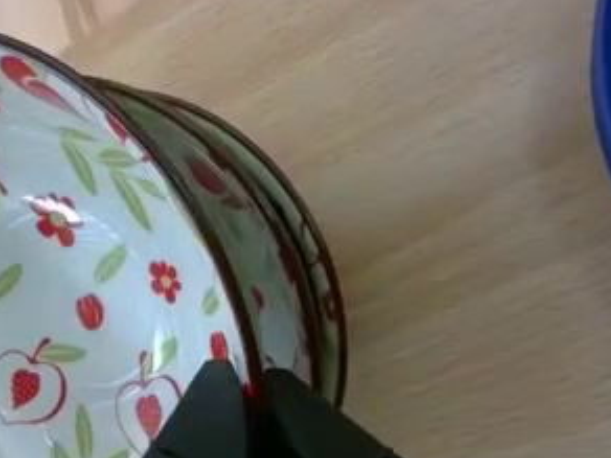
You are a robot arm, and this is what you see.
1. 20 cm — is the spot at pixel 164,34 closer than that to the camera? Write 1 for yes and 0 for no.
0
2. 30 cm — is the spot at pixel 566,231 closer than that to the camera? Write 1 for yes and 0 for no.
1
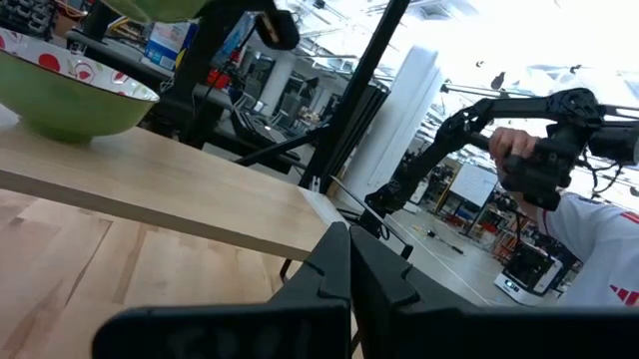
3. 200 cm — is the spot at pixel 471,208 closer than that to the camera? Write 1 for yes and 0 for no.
0
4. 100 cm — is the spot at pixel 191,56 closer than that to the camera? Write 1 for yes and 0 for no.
1
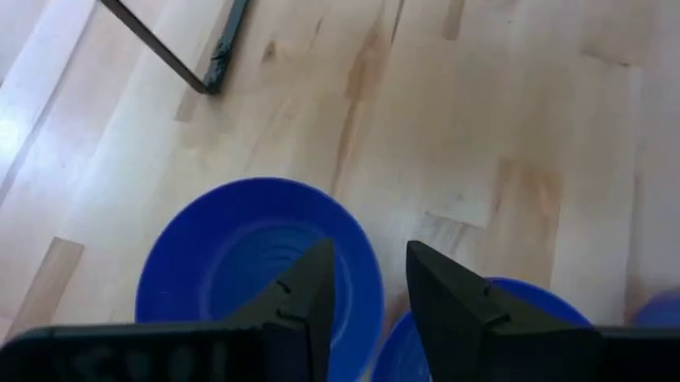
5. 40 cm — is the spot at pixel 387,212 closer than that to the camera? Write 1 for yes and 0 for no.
1
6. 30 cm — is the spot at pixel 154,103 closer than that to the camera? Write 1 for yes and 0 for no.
1
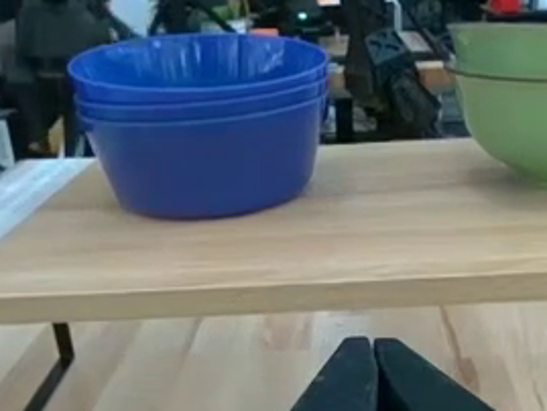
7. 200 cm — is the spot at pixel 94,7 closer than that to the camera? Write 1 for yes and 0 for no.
1
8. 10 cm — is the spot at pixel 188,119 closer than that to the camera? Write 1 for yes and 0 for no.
0
